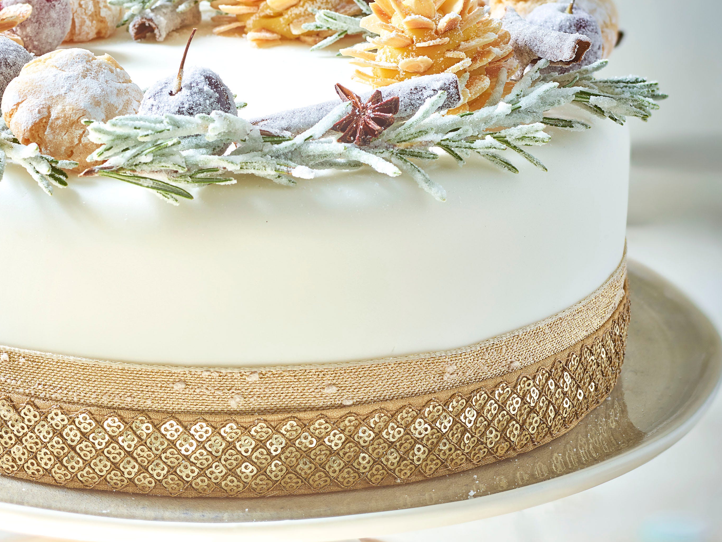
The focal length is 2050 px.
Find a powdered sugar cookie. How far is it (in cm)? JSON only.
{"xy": [67, 101], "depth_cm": 52.7}
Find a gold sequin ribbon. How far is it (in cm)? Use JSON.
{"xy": [233, 406], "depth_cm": 53.1}
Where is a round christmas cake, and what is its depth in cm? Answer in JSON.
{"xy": [231, 208], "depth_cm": 52.1}
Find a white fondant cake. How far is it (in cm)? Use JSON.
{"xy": [232, 239], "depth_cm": 52.1}
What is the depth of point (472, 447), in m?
0.552
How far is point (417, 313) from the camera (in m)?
0.537
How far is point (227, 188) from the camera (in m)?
0.523
